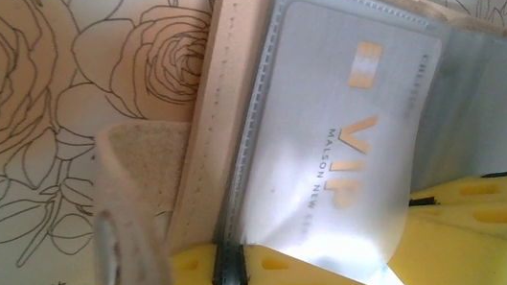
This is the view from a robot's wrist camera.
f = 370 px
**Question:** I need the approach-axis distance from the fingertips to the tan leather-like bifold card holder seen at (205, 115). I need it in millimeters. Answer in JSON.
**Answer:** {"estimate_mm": 5}

